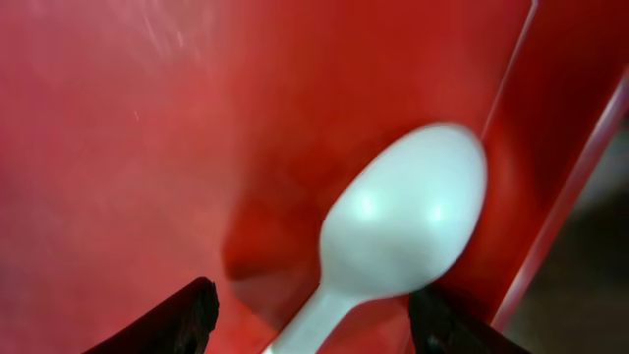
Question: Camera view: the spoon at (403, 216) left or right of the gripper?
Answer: With the gripper as reference, the spoon sits to the right.

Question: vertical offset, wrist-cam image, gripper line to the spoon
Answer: Measured in the wrist cam image, the spoon's vertical distance from the end effector's aim line is 1.2 inches up.

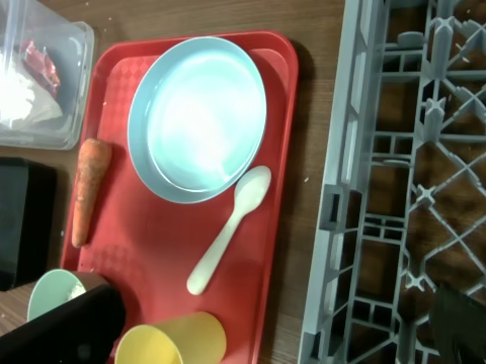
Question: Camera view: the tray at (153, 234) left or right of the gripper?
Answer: With the gripper as reference, the tray at (153, 234) sits to the left.

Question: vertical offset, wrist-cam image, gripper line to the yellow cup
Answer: Measured in the wrist cam image, the yellow cup's vertical distance from the end effector's aim line is 6.8 inches down.

